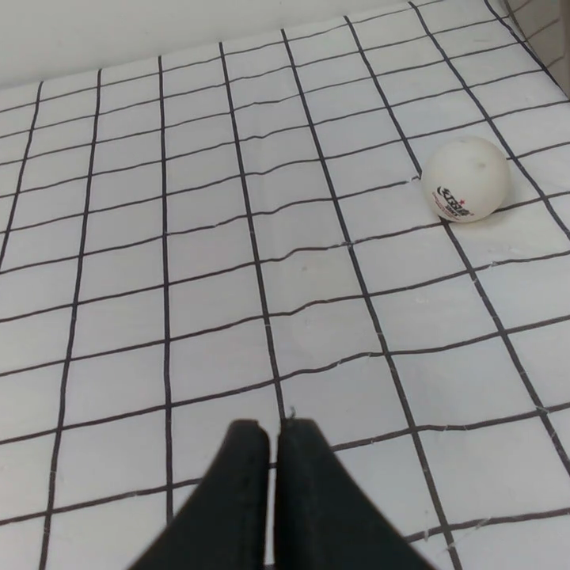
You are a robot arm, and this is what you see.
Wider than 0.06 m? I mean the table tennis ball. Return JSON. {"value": false}
